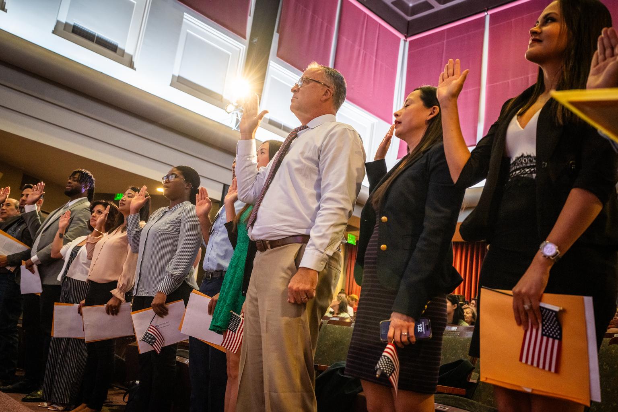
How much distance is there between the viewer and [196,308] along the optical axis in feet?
8.78

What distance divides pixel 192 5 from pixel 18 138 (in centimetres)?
309

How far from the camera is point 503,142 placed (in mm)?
1376

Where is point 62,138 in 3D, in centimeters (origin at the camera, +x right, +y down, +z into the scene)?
(-313, -86, 631)

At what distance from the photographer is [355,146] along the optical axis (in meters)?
2.00

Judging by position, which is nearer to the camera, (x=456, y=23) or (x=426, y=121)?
(x=426, y=121)

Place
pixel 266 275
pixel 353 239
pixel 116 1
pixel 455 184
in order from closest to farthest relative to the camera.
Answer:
1. pixel 455 184
2. pixel 266 275
3. pixel 116 1
4. pixel 353 239

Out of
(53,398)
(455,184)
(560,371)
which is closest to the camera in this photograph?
(560,371)

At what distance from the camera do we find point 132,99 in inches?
255

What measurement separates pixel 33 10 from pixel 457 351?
6.19 metres

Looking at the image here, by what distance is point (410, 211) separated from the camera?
5.30 feet

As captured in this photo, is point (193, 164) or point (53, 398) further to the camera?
point (193, 164)

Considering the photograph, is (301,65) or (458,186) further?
(301,65)

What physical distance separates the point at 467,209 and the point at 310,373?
8077 millimetres

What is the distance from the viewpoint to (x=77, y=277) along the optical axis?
384 cm

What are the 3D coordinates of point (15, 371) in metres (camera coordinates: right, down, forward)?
(-2.67, 1.51, 4.54)

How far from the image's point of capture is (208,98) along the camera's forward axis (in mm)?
7543

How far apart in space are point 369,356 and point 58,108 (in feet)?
19.8

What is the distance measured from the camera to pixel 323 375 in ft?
8.71

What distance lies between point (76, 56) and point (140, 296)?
14.7 ft

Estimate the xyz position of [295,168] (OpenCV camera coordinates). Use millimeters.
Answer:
(-55, -147, 1970)

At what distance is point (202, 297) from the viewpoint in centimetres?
267

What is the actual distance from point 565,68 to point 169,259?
2.58 m
